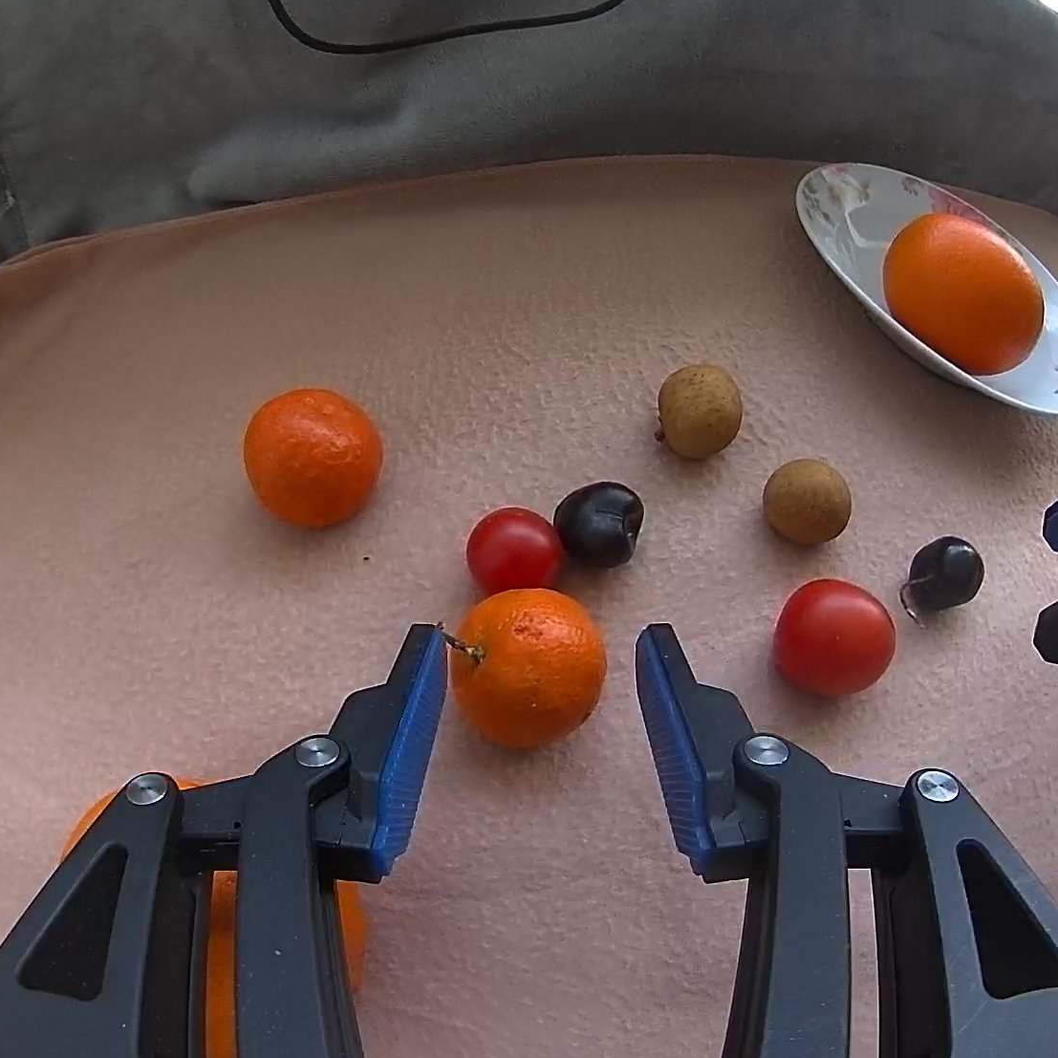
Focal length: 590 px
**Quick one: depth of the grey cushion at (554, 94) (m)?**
about 0.214 m

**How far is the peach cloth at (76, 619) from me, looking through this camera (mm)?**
about 140 mm

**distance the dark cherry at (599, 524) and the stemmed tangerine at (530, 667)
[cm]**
about 4.7 cm

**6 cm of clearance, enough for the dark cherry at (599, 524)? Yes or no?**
yes

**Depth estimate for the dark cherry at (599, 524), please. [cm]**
about 15.3 cm

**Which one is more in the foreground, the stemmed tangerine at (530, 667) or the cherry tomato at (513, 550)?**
the stemmed tangerine

